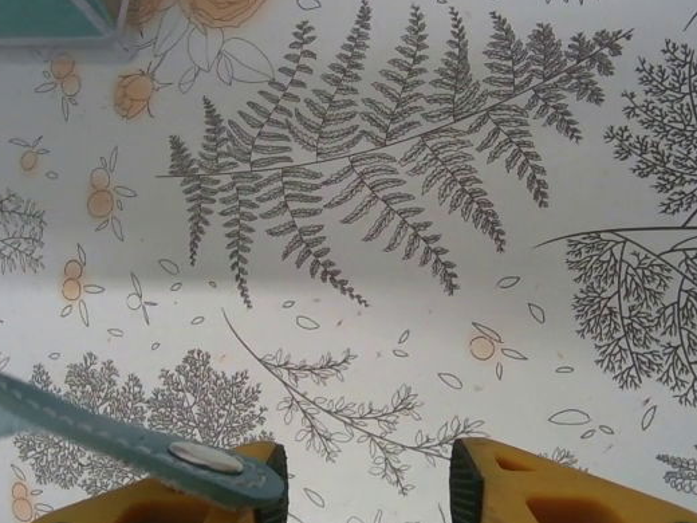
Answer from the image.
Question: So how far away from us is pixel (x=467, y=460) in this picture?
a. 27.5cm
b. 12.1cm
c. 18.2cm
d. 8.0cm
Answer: d.

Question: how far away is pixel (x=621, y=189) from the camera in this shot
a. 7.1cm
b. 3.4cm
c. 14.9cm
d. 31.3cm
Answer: c.

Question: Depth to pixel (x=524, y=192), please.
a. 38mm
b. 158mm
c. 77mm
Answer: b.

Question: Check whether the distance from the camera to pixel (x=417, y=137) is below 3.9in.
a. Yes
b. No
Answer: b.

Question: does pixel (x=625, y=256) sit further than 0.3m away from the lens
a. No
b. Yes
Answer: a.

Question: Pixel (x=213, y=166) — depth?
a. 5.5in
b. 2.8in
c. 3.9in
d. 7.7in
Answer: d.

